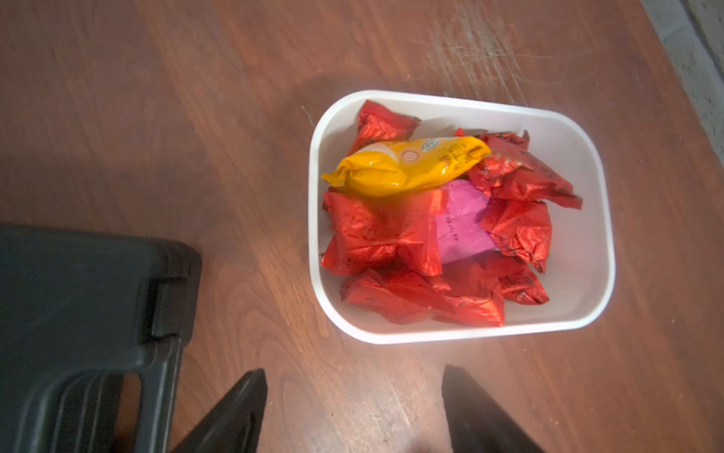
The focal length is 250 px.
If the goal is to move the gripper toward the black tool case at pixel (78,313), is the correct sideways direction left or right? left
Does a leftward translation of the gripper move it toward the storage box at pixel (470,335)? no
